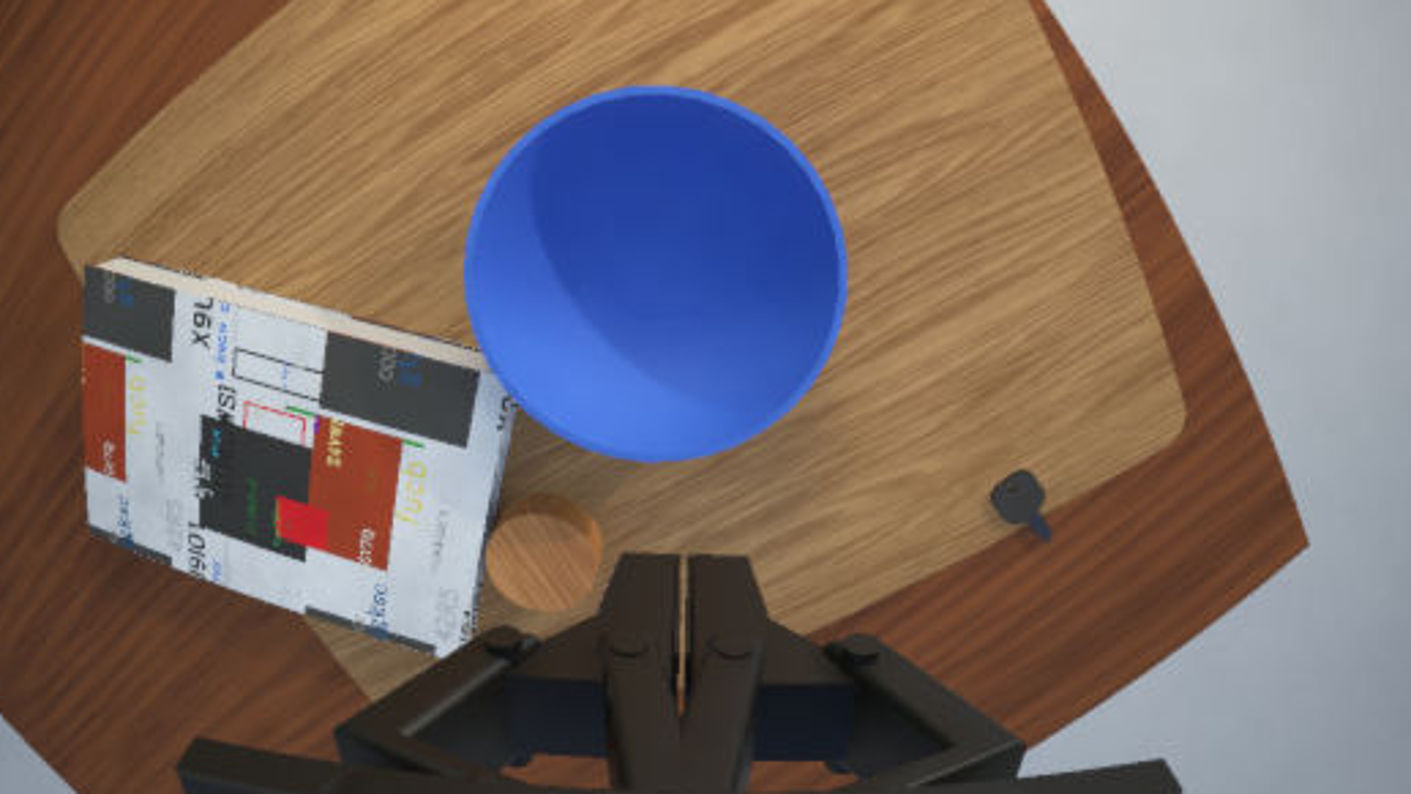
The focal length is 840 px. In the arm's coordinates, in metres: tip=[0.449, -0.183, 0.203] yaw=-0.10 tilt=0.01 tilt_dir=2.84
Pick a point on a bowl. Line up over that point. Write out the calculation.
Bowl: pixel (656, 274)
Going straight down, the gripper lands at: (694, 286)
Offset right in the picture ≈ -0.016 m
Offset up in the picture ≈ 0.004 m
Picture right, in the arm's axes = (cos(yaw), sin(yaw)) = (cos(-0.10), sin(-0.10)) = (0.995, -0.100)
Picture up, in the arm's axes = (-sin(yaw), cos(yaw)) = (0.100, 0.995)
Move = offset right × picture right + offset up × picture up = -0.016 × (0.995, -0.100) + 0.004 × (0.100, 0.995) = (-0.016, 0.006) m
Goal = tip + move = (0.449, -0.183) + (-0.016, 0.006) = (0.433, -0.177) m
Distance to move = √((-0.016)² + 0.006²) = 0.017 m
Lined up before moving (within 0.02 m)? 0.017 < 0.02, so yes
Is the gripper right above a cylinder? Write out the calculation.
Cylinder: pixel (544, 552)
Going straight down, the gripper lands at: (694, 286)
Offset right in the picture ≈ -0.063 m
Offset up in the picture ≈ -0.115 m
Picture right, in the arm's axes = (cos(yaw), sin(yaw)) = (cos(-0.10), sin(-0.10)) = (0.995, -0.100)
Picture up, in the arm's axes = (-sin(yaw), cos(yaw)) = (0.100, 0.995)
Move = offset right × picture right + offset up × picture up = -0.063 × (0.995, -0.100) + (-0.115) × (0.100, 0.995) = (-0.074, -0.108) m
Goal = tip + move = (0.449, -0.183) + (-0.074, -0.108) = (0.375, -0.291) m
Distance to move = √((-0.074)² + (-0.108)²) = 0.131 m
Lined up (within 0.02 m)? 0.131 ≥ 0.02, so no
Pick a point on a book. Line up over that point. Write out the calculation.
Book: pixel (293, 451)
Going straight down, the gripper lands at: (694, 286)
Offset right in the picture ≈ -0.174 m
Offset up in the picture ≈ -0.070 m
Picture right, in the arm's axes = (cos(yaw), sin(yaw)) = (cos(-0.10), sin(-0.10)) = (0.995, -0.100)
Picture up, in the arm's axes = (-sin(yaw), cos(yaw)) = (0.100, 0.995)
Move = offset right × picture right + offset up × picture up = -0.174 × (0.995, -0.100) + (-0.070) × (0.100, 0.995) = (-0.180, -0.052) m
Goal = tip + move = (0.449, -0.183) + (-0.180, -0.052) = (0.269, -0.235) m
Distance to move = √((-0.180)² + (-0.052)²) = 0.187 m
Lined up before moving (within 0.02 m)? 0.187 ≥ 0.02, so no
